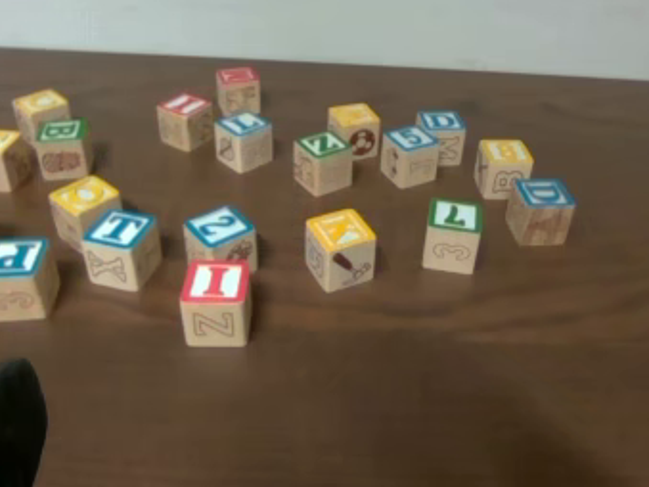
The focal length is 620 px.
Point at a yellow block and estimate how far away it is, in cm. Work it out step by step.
Location: (341, 231)
Endpoints: (316, 237), (365, 222)
Size in pixels = √((365 − 316)² + (237 − 222)²) = 51 px
Physical size ≈ 2.9 cm
Depth = focal length × physical size / size in pixels = 620 × 2.9 / 51 = 35.3 cm
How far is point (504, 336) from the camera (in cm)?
31.8
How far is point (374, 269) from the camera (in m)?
0.357
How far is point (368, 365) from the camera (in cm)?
29.9
